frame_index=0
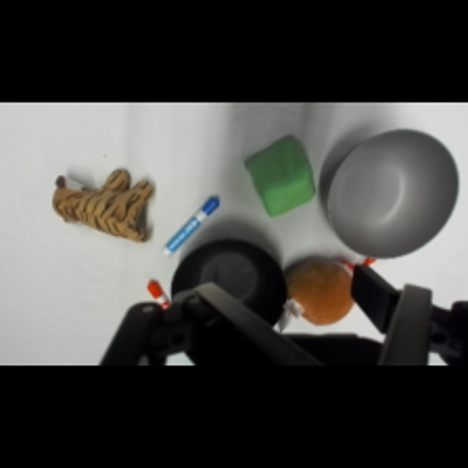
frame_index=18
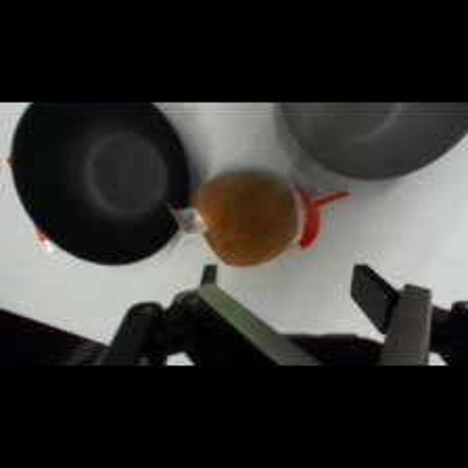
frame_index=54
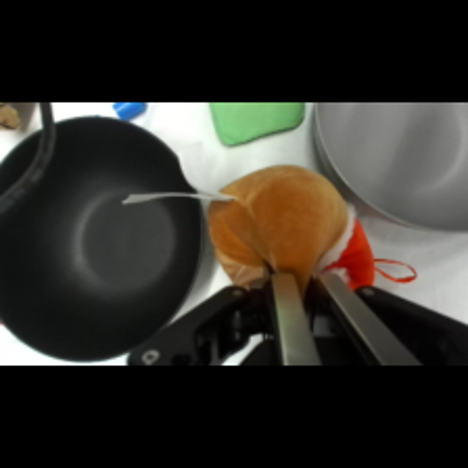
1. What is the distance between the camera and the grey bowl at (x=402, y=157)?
21.3 centimetres
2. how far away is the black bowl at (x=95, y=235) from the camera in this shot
24.1 centimetres
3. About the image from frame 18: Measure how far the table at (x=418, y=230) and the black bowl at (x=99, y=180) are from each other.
38.4 centimetres
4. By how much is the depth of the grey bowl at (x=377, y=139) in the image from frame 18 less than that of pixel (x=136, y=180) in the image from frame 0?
12.9 centimetres
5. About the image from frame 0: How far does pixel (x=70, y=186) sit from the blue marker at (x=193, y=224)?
18.1 centimetres
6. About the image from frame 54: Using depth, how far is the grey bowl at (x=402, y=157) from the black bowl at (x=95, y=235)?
28.4 centimetres
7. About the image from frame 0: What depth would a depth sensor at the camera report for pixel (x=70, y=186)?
36.0 centimetres
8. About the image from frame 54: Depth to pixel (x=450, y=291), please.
21.2 centimetres
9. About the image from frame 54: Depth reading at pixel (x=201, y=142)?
23.7 centimetres
